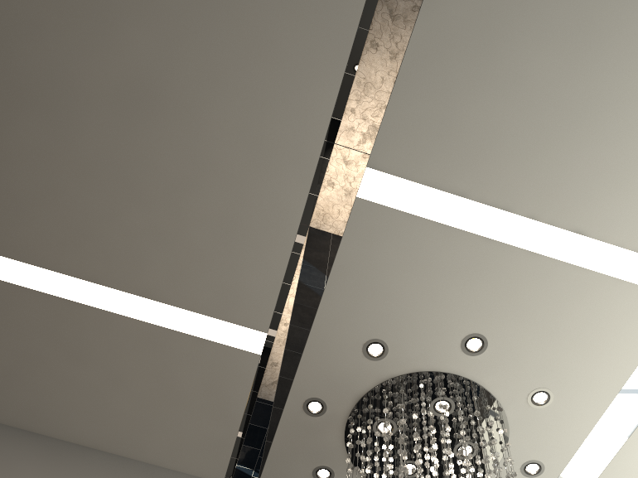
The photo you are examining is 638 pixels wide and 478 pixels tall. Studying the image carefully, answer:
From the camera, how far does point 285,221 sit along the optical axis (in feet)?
16.3

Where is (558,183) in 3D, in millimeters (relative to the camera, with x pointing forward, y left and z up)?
(4746, -1477, 317)

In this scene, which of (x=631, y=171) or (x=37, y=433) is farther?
(x=37, y=433)

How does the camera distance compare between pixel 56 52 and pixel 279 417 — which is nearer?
pixel 56 52

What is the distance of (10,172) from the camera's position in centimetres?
496

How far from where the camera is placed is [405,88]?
459 centimetres

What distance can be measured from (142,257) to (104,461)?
1.94m

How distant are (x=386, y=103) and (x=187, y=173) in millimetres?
1323

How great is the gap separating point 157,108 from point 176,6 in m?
0.58

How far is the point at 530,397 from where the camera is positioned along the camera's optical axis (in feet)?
17.7

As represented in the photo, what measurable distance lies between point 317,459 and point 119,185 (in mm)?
2657

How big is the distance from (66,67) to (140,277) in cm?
140

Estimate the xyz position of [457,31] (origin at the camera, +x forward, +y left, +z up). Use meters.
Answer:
(4.46, -0.76, 1.10)

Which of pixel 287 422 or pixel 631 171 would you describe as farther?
pixel 287 422

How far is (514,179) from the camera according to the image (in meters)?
4.76

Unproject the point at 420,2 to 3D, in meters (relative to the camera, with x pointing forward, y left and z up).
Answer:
(4.42, -0.55, 1.24)

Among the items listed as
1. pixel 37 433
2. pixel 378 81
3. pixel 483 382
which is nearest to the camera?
pixel 378 81

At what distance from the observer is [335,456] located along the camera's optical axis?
18.9ft

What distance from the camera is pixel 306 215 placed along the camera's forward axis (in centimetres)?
494

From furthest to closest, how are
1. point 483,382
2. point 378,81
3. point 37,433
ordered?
point 37,433 > point 483,382 > point 378,81

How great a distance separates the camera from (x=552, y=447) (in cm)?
556

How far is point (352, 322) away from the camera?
523 cm

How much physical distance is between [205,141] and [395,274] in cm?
153
